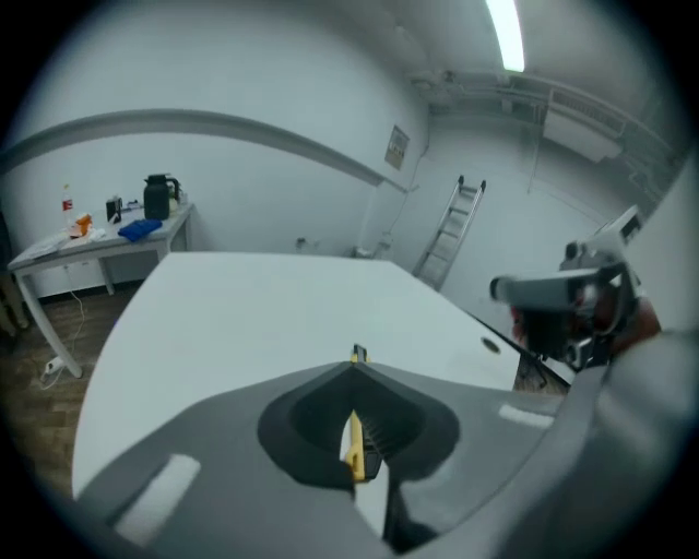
**Question:** At which pixel can you see the ladder, and how far away, in m?
**Answer:** column 449, row 229, 1.82 m

**Question:** Can you tell if point column 415, row 226 is closer to the camera than point column 289, row 185? Yes or no?
**Answer:** No.

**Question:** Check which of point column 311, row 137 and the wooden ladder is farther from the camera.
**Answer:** There isn't a wooden ladder in this view.

**Question:** What's the depth to point column 223, row 199? (in m)
**Answer:** 0.98 m.

